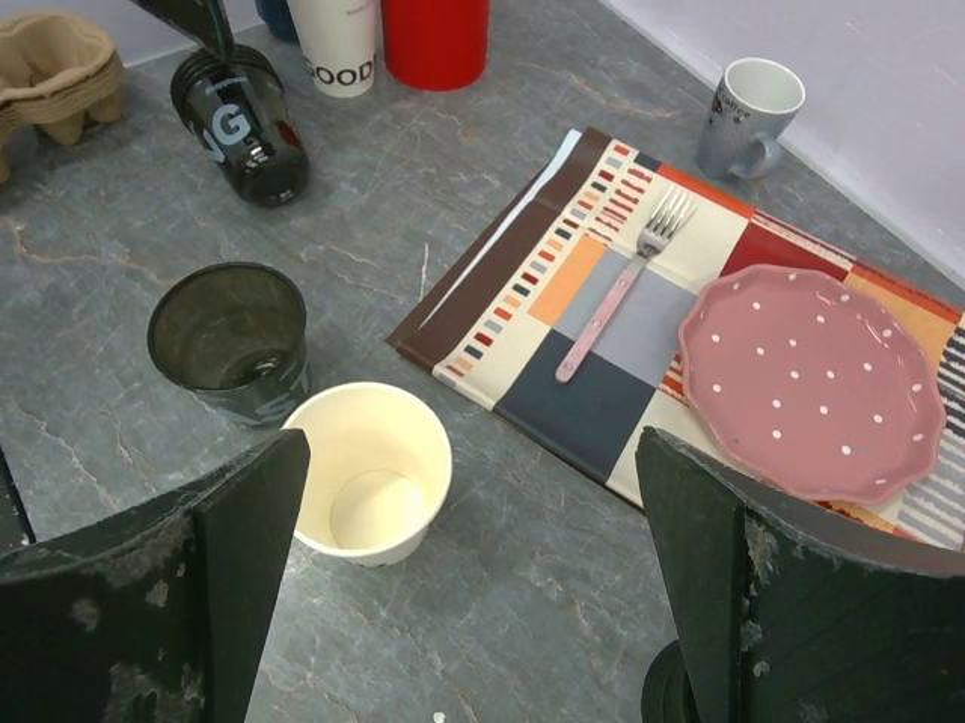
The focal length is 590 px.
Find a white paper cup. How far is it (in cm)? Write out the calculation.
Location: (336, 29)
Opposite edges: (302, 48), (374, 48)
Apparent size = 374 − 302 = 72 px
Actual size ≈ 6.5 cm
Depth = focal length × actual size ÷ apparent size = 590 × 6.5 ÷ 72 = 53.3 cm
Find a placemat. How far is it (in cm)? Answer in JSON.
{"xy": [493, 327], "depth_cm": 45.8}
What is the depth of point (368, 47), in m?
0.54
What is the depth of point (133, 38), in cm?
60.8
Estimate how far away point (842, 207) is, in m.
0.55
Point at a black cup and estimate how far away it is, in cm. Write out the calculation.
Location: (229, 104)
Opposite edges: (204, 145), (285, 105)
Apparent size = √((285 − 204)² + (145 − 105)²) = 90 px
Actual size ≈ 7.1 cm
Depth = focal length × actual size ÷ apparent size = 590 × 7.1 ÷ 90 = 46.5 cm
